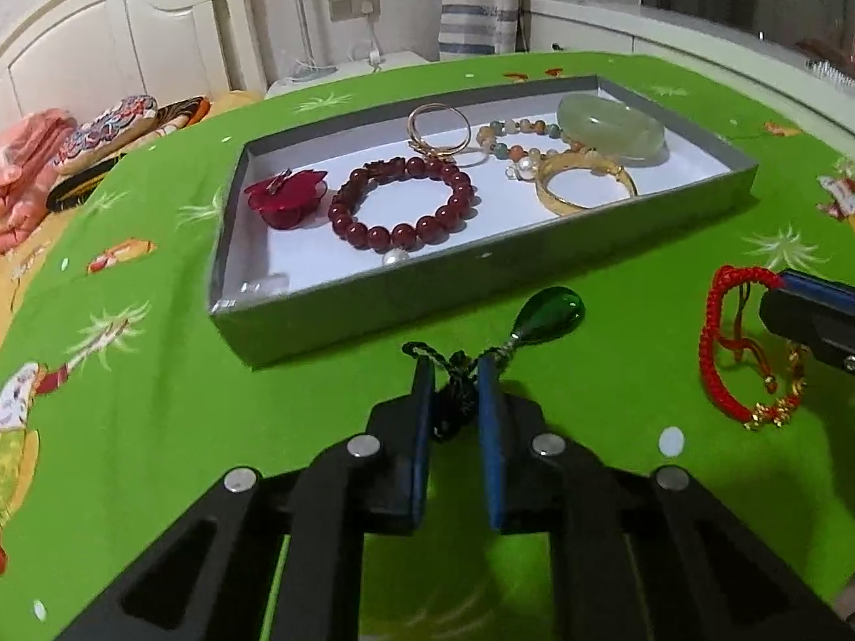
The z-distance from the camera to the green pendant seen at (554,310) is 15.2 cm.
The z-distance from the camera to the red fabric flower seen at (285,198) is 20.1 cm.
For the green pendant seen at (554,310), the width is 1.9 cm.
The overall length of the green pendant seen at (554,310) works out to 3.0 cm.
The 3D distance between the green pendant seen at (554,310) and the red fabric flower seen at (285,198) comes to 14.8 cm.
